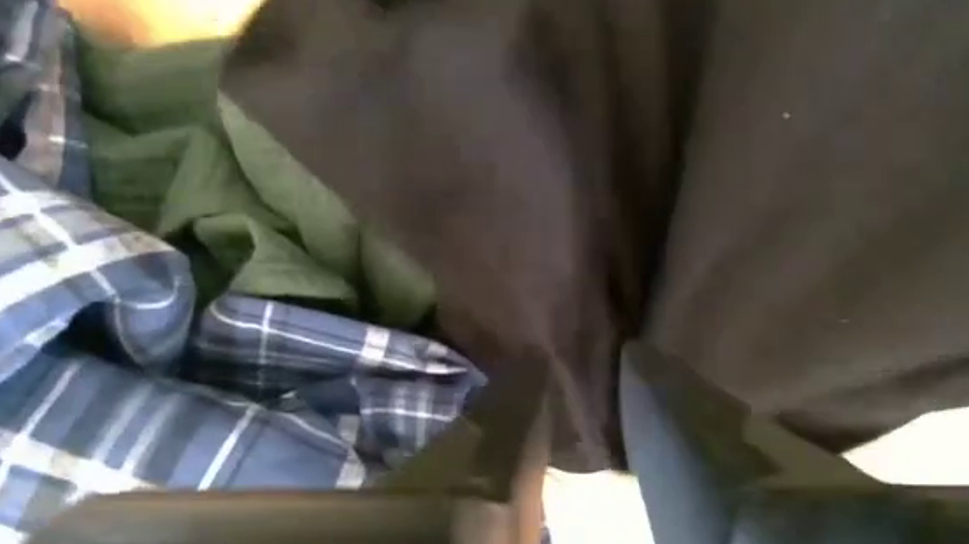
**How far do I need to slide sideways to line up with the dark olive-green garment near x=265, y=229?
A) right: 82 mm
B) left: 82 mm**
B) left: 82 mm

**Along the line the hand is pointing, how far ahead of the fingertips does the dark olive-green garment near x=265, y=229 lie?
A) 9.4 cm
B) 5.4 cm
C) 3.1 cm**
B) 5.4 cm

